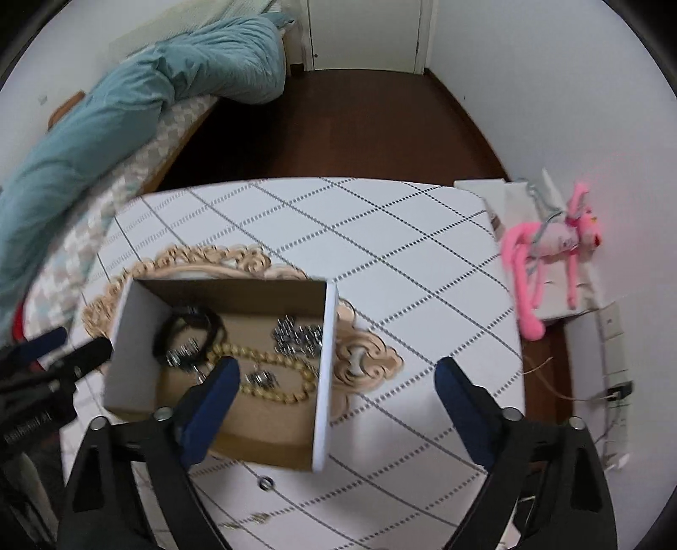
the camera and point (474, 405) less than 0.03 meters apart? Answer in JSON.
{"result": false}
Point (474, 126) and point (392, 380): which of them is farther from the lens? Answer in JSON.
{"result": "point (474, 126)"}
Between point (537, 197) and point (418, 264), which is at greater depth? Answer in JSON.
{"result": "point (537, 197)"}
Checking: how far is point (497, 374) from my camera right now? In m, please. Answer in JSON.
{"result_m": 0.202}
I want to know how far point (201, 474) is from the camera. In m, please. Answer in JSON.
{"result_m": 0.170}
